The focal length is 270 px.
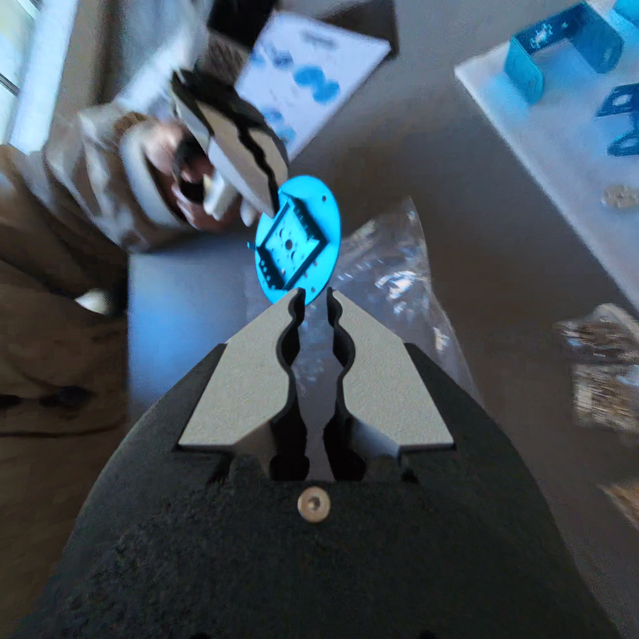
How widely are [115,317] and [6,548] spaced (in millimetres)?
217

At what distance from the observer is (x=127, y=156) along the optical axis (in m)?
0.265

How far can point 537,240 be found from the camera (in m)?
0.209

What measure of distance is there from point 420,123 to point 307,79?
0.175 m

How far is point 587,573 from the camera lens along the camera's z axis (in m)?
0.149

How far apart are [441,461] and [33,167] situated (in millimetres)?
446

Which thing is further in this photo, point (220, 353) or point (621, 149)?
point (621, 149)

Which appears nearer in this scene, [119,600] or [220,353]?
[119,600]

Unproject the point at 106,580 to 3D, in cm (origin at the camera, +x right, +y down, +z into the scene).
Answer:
(-3.3, 4.0, 4.1)

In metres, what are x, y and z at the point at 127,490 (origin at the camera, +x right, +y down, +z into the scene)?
(-0.039, 0.035, 0.055)

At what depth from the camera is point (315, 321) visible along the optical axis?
9.74 inches

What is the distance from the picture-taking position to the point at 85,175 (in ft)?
0.926

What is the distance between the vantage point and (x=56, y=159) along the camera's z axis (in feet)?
0.918

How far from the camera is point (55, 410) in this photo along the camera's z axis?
24.1cm

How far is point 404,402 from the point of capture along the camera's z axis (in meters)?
0.073

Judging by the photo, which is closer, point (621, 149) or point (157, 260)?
point (621, 149)

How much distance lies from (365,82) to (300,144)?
4.17 inches
